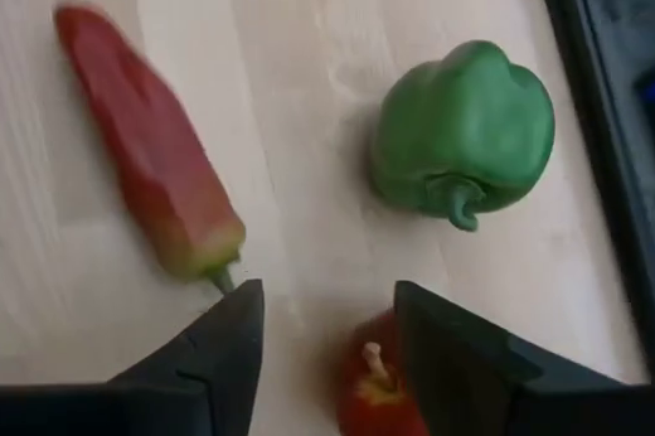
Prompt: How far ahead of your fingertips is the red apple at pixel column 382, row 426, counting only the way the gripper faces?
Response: Estimated 2.2 centimetres.

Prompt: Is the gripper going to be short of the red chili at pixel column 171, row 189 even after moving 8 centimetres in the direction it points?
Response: No.

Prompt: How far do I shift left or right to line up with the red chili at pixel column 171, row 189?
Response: My estimate is 5.5 centimetres left.

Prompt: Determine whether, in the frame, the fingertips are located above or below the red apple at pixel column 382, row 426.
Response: The fingertips appear above the red apple at pixel column 382, row 426 in the frame.

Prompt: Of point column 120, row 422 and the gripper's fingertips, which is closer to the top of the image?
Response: The gripper's fingertips are nearer the top of the image than point column 120, row 422.

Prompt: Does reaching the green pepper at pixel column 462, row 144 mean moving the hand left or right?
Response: Right!

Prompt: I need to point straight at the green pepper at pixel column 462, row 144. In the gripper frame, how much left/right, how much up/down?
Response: Go 6.0 centimetres right and 2.9 centimetres up.

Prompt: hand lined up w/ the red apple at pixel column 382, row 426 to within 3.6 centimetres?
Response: No.

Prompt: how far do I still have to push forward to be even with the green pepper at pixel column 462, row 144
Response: 7.5 centimetres from the fingertips.

